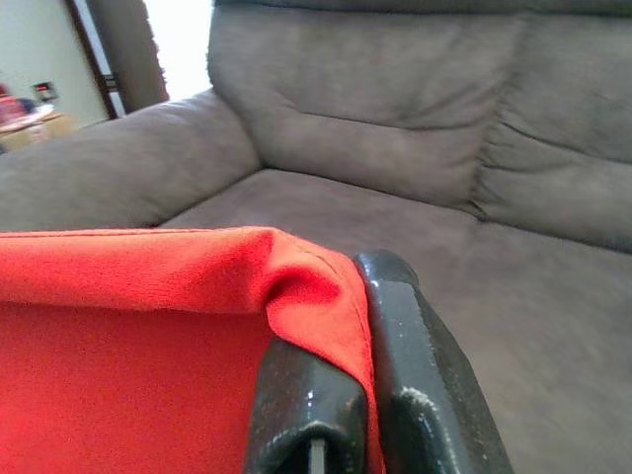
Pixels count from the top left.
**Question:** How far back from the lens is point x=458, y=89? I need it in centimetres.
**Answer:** It's roughly 66.7 cm from the lens.

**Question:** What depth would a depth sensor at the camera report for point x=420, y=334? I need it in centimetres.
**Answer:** Approximately 6.3 cm.

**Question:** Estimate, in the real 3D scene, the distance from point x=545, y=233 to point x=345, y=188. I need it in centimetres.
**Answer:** Roughly 35.8 cm.

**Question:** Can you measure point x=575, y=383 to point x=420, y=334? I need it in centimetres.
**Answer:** They're about 44.1 cm apart.

